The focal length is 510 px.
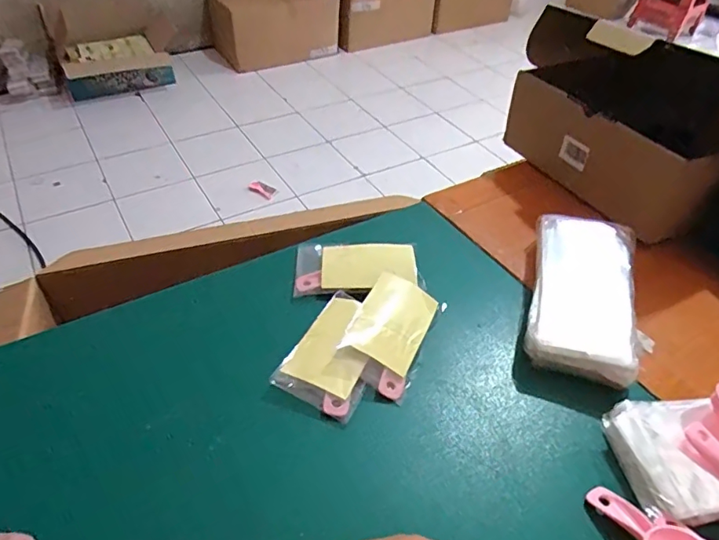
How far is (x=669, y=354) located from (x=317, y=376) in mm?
315

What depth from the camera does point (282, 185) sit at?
1.946 metres

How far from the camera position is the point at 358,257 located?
51.3cm

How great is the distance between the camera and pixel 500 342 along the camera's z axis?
450 millimetres

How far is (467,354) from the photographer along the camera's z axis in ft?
1.451

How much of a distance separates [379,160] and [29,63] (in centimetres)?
170.0

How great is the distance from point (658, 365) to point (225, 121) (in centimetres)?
213.4

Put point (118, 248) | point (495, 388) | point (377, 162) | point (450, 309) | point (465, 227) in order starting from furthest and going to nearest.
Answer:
point (377, 162) → point (118, 248) → point (465, 227) → point (450, 309) → point (495, 388)

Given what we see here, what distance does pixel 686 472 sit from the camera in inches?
13.86

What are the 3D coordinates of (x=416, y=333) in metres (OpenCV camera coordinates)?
(0.049, 0.055, 0.443)

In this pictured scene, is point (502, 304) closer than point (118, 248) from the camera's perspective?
Yes

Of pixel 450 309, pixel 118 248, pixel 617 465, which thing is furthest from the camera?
pixel 118 248

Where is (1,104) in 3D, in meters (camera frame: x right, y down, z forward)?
(-1.603, -0.739, 2.289)

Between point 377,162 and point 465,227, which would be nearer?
point 465,227

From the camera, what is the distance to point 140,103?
233.0cm

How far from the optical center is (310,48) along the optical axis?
2.729m

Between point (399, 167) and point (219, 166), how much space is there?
31.93 inches

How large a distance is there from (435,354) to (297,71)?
8.173 feet

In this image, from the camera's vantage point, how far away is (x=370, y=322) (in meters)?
0.438

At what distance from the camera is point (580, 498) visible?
363 mm

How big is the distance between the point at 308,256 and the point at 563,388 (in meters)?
0.263

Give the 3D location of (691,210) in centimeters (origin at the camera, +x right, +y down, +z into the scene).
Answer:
(34.2, -6.1, 52.6)

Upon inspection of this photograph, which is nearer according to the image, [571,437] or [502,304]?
[571,437]
